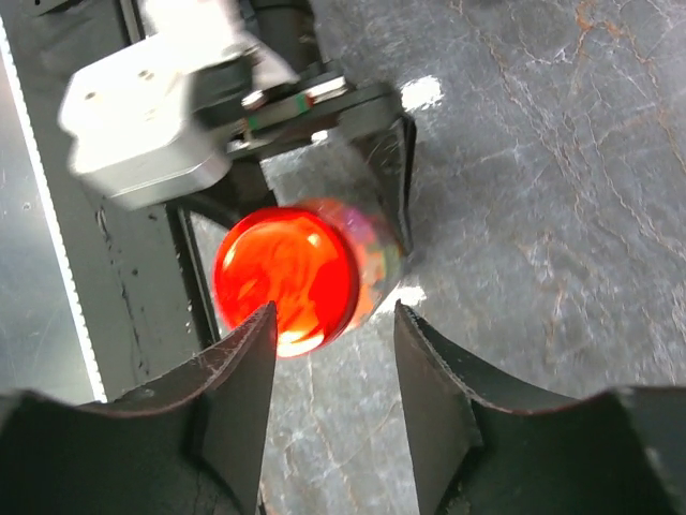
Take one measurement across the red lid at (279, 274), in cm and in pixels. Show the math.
Actual size ≈ 6.3 cm
Edge pixels: (223, 241), (351, 317)
Size in pixels = √((351 − 223)² + (317 − 241)²) = 149 px
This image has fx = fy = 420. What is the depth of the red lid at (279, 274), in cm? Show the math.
Distance = focal length × actual size / size in pixels = 420 × 6.3 / 149 = 17.8 cm
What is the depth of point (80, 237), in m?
0.368
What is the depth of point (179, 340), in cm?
35.5
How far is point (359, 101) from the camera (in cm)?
15.7
